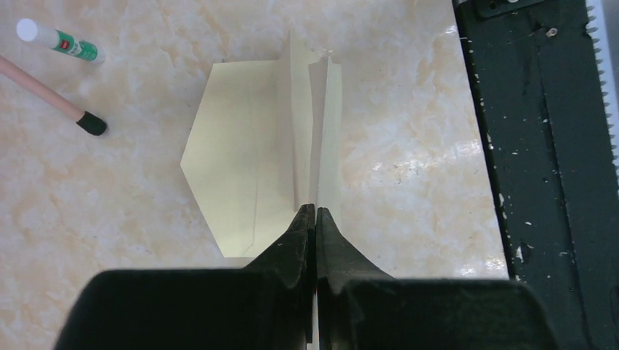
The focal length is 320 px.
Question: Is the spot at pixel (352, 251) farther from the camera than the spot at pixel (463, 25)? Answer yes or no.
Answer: No.

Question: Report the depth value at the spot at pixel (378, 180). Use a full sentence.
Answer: Seen from the camera, the spot at pixel (378, 180) lies at a depth of 35 centimeters.

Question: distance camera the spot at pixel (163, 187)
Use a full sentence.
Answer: Along the camera's viewing axis, the spot at pixel (163, 187) is 36 centimeters out.

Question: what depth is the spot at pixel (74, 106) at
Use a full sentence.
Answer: The camera is separated from the spot at pixel (74, 106) by 33 centimeters.

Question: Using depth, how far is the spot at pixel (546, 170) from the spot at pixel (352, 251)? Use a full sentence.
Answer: The Euclidean distance from the spot at pixel (546, 170) to the spot at pixel (352, 251) measures 34 centimeters.

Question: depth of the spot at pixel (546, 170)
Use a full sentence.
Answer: The distance between the lens and the spot at pixel (546, 170) is 33 centimeters.

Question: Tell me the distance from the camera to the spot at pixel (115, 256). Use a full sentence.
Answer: The z-distance from the camera to the spot at pixel (115, 256) is 38 centimeters.

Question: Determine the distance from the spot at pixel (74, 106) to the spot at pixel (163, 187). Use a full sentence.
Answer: The spot at pixel (163, 187) lies at a distance from the spot at pixel (74, 106) of about 12 centimeters.

